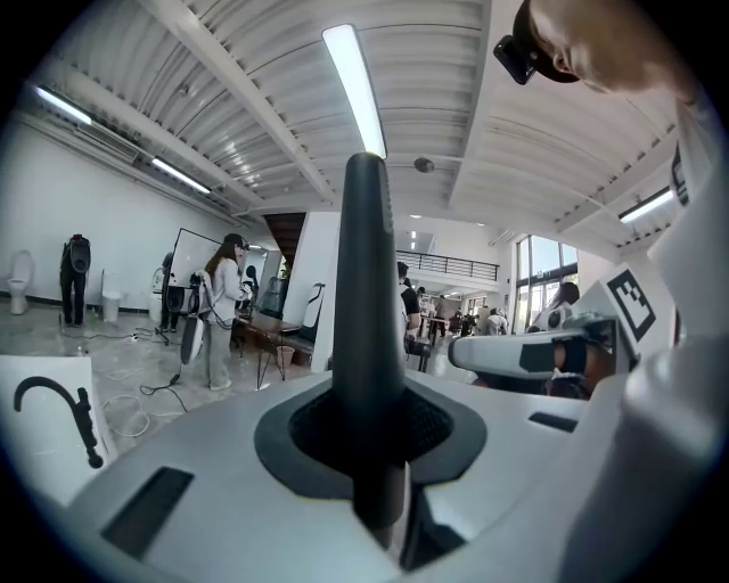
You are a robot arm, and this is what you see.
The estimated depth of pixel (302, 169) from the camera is 6.3 feet.
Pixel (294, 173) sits 7.6 feet from the camera.
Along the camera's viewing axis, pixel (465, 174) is 5.1 feet out.
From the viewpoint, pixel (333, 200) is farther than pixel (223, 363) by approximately 4.5 feet.
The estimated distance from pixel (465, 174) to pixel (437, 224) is 10.8 feet.
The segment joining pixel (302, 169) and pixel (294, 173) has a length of 1.8 feet.
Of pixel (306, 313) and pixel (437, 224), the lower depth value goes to pixel (306, 313).
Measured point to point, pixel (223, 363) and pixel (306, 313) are 5.8 feet apart.
